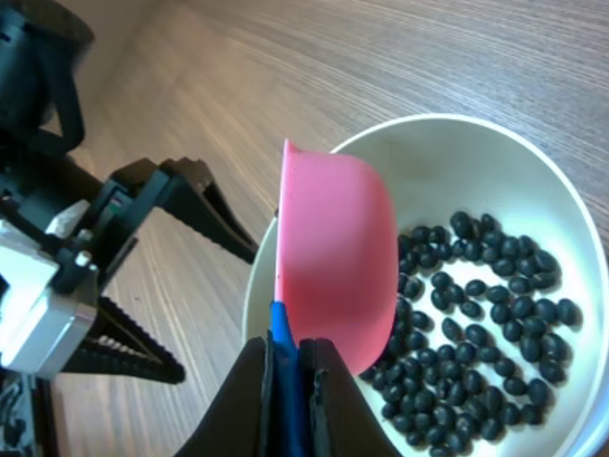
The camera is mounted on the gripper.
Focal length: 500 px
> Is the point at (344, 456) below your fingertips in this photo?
Yes.
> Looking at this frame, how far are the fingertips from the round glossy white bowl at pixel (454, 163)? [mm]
176 millimetres.
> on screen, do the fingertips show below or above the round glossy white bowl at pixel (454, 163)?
In the photo, the fingertips are below the round glossy white bowl at pixel (454, 163).
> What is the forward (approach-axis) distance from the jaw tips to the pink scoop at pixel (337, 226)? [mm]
44 millimetres.
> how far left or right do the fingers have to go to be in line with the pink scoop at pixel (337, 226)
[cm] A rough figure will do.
1 centimetre to the right.
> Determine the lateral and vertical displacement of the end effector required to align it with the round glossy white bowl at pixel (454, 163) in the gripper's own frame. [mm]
The gripper should go 78 millimetres to the right and 24 millimetres down.
